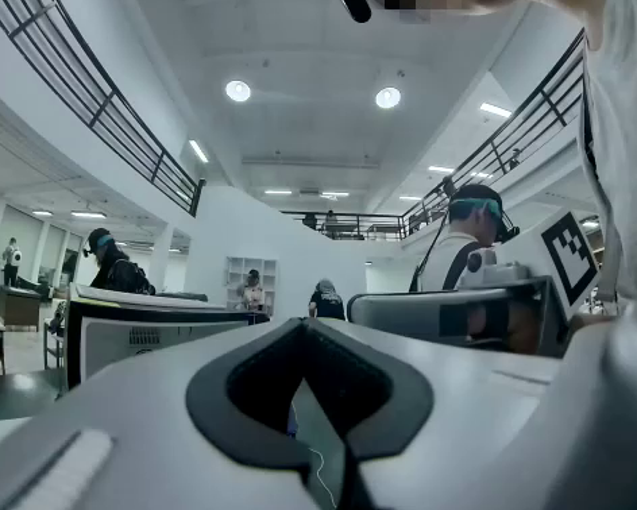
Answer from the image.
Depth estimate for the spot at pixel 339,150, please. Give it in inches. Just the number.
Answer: 242.6
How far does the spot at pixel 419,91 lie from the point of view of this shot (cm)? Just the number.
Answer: 381.6
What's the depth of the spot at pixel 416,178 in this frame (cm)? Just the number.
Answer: 728.2
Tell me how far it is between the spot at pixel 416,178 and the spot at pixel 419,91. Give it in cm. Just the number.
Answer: 384.6
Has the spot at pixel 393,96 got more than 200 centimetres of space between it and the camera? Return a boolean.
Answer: true
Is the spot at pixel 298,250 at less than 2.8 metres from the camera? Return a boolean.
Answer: false
